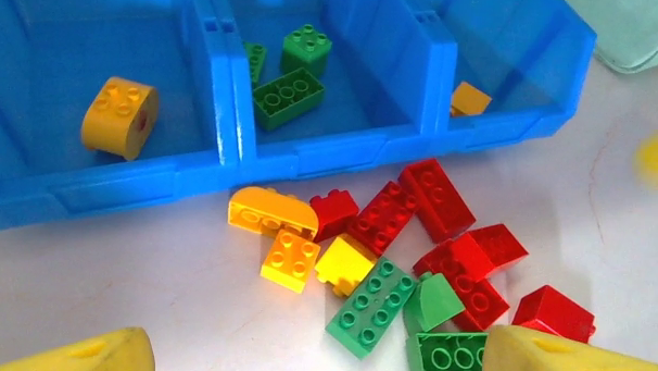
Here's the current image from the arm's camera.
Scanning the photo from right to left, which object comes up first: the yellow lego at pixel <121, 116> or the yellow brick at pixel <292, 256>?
The yellow brick.
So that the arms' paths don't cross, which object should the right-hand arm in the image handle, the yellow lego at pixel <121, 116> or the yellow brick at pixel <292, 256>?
The yellow brick.
